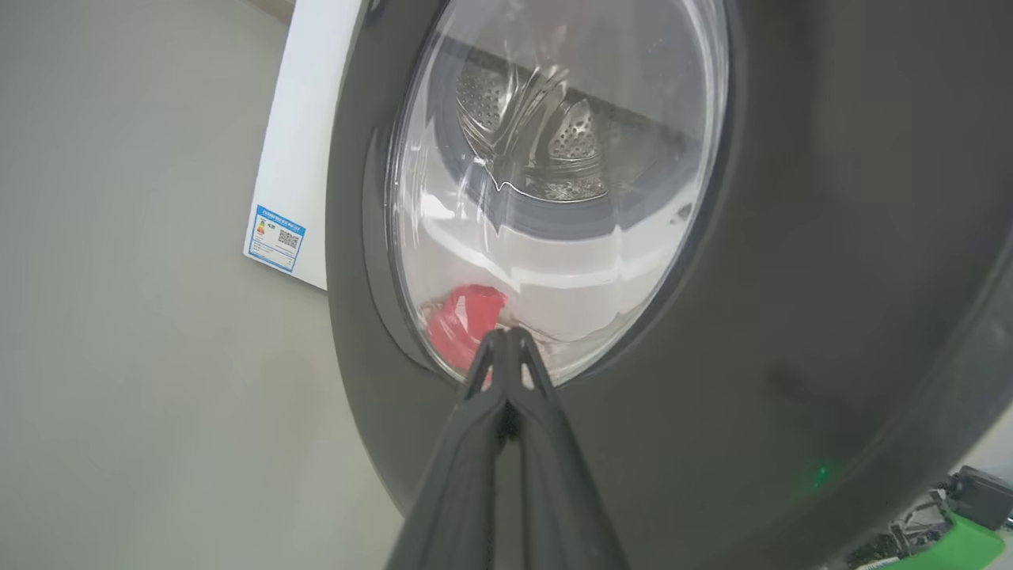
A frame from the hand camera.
The real-world width of the blue-edged label is close to 7 centimetres.
